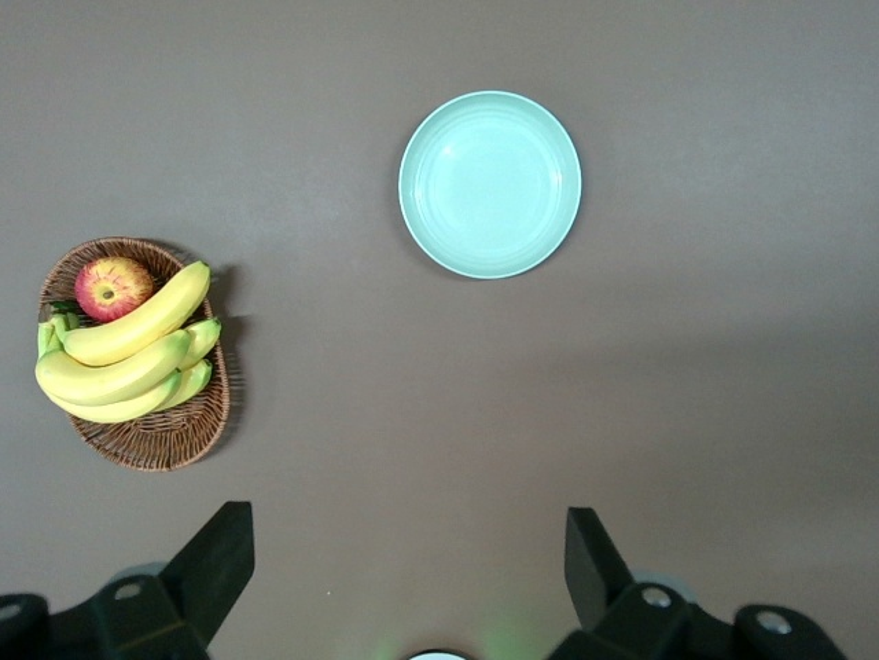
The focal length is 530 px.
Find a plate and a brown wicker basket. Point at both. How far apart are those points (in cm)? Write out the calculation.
Plate: at (489, 168), depth: about 59.3 cm
Brown wicker basket: at (162, 440), depth: about 65.0 cm
Gap in the image plane: about 50.7 cm
Depth gap = 65.0 - 59.3 = 5.7 cm
Distance = sqrt(gap in the image plane^2 + depth gap^2) = sqrt(50.7^2 + 5.7^2) = 51.0 cm
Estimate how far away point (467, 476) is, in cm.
66.3
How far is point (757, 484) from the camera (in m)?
0.660
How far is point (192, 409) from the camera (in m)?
0.645
